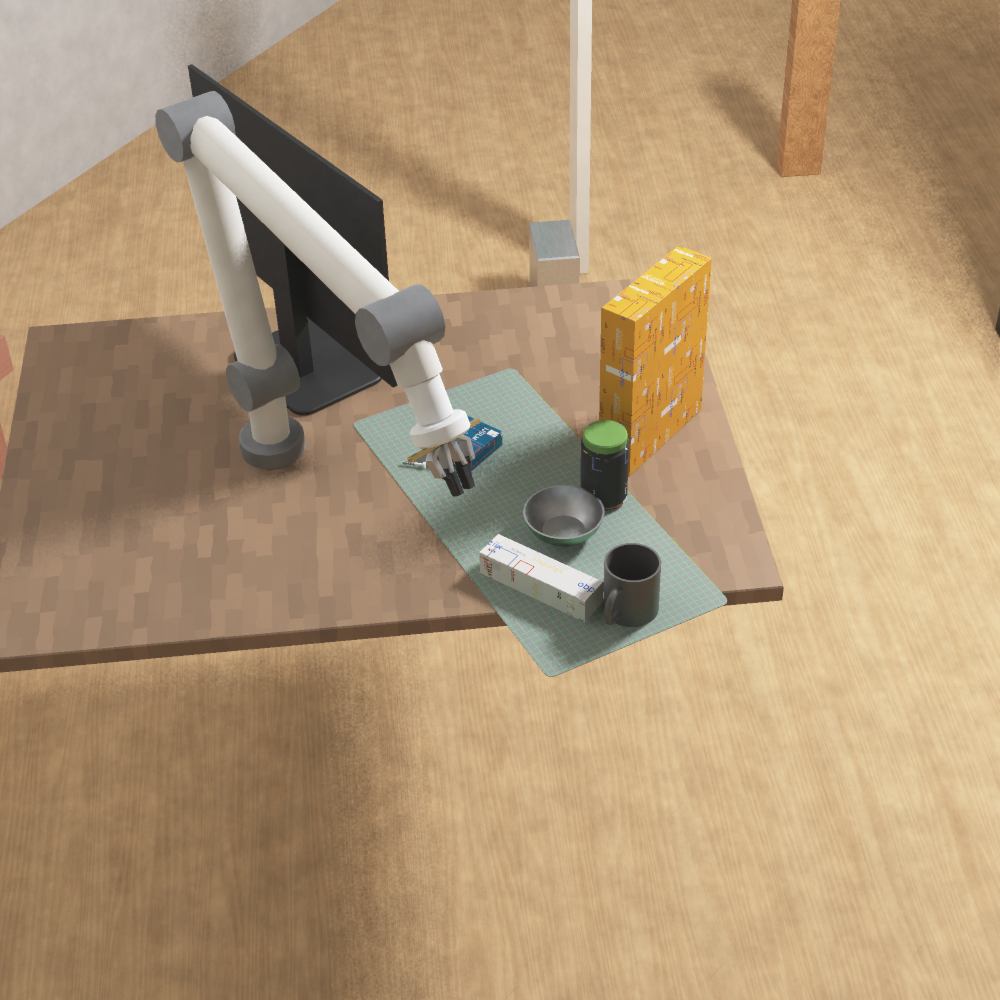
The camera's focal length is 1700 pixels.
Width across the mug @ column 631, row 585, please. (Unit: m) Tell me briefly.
That'd be about 0.07 metres.
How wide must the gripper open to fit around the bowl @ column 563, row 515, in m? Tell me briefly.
Approximately 0.11 metres.
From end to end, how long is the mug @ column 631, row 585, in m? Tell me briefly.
Estimated 0.11 metres.
